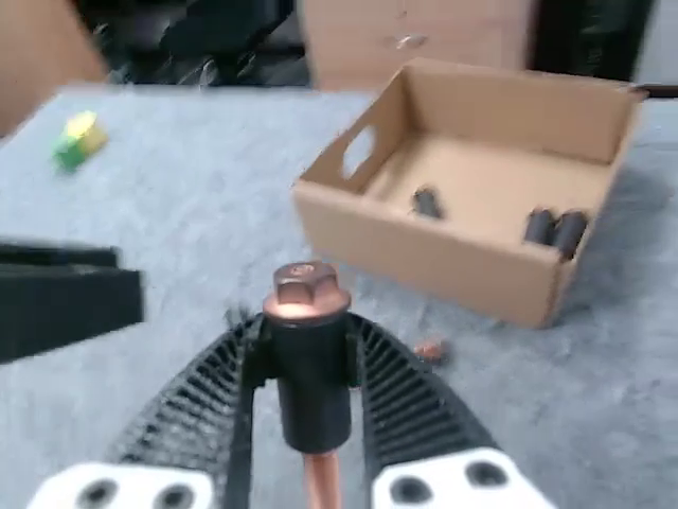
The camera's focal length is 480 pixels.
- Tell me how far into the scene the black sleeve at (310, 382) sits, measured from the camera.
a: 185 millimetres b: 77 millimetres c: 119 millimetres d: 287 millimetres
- c: 119 millimetres
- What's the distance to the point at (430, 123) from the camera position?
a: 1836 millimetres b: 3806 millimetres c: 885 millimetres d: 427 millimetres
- d: 427 millimetres
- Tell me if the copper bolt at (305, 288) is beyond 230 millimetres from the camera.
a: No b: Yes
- a: No
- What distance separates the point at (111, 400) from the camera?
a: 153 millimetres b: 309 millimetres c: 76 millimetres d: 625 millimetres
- b: 309 millimetres
